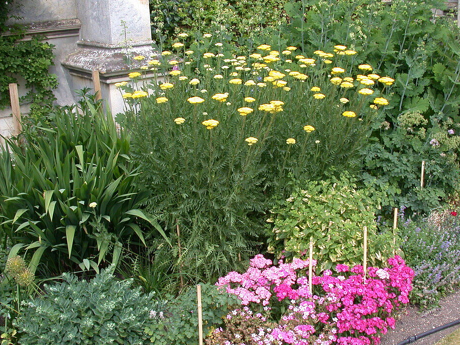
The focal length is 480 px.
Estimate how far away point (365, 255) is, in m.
3.51
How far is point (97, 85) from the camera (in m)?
5.14
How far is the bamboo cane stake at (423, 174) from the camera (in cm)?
464.1
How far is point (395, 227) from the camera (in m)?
4.06
